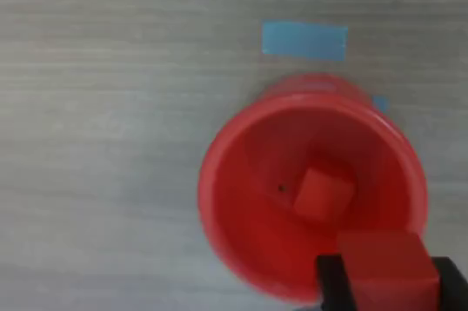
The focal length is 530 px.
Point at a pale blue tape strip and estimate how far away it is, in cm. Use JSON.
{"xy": [308, 41], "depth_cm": 27.7}
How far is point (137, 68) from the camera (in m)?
0.289
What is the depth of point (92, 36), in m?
0.286
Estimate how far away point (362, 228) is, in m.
0.259
